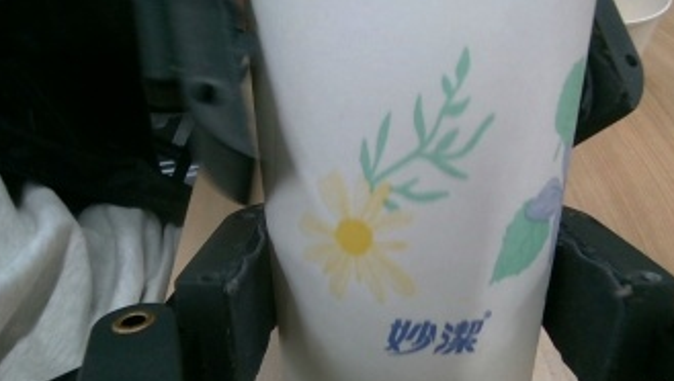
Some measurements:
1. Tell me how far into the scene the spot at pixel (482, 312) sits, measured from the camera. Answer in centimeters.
7.3 cm from the camera.
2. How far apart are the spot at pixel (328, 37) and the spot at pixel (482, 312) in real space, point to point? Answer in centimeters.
It comes to 5.0 cm.
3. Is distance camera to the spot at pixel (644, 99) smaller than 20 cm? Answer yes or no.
no
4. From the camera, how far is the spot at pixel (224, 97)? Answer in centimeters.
Roughly 7.4 cm.
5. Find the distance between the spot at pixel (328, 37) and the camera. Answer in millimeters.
I'd say 62 mm.
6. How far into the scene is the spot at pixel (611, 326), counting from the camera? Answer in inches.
Its depth is about 2.6 in.
